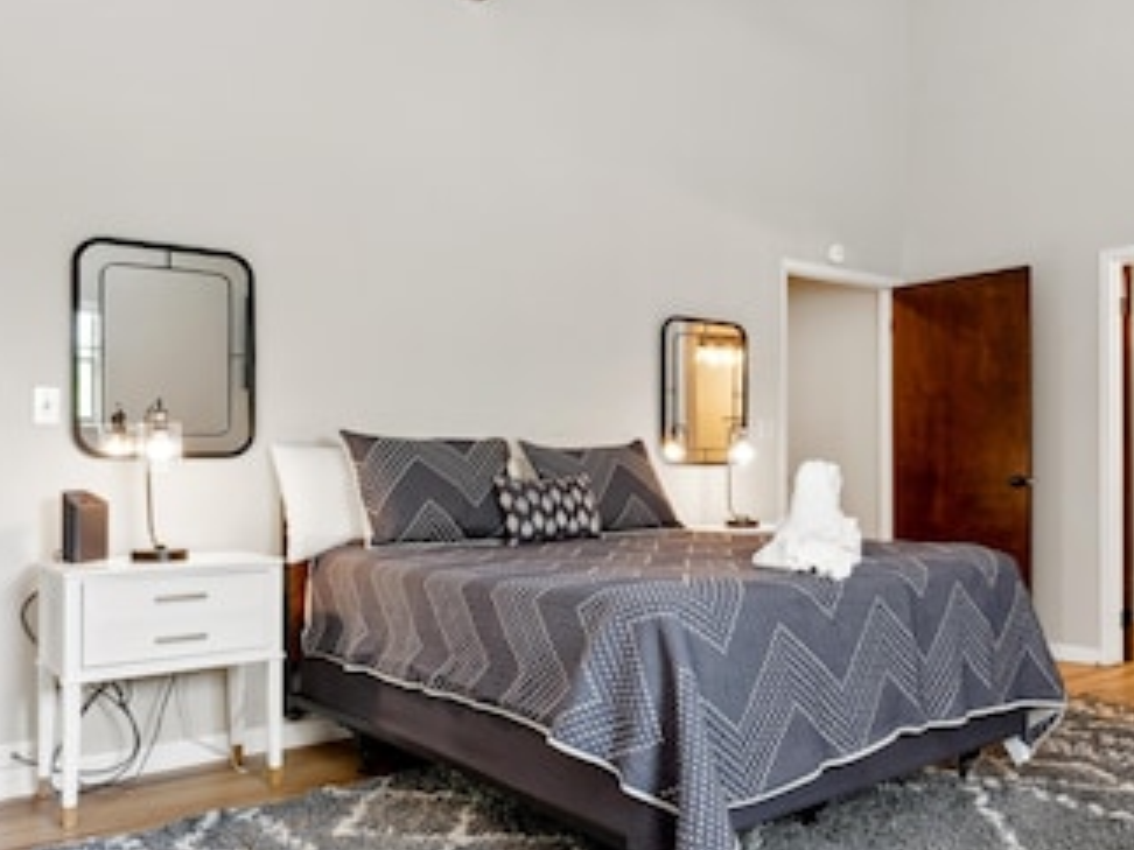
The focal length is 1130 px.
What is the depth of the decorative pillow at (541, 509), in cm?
375.4
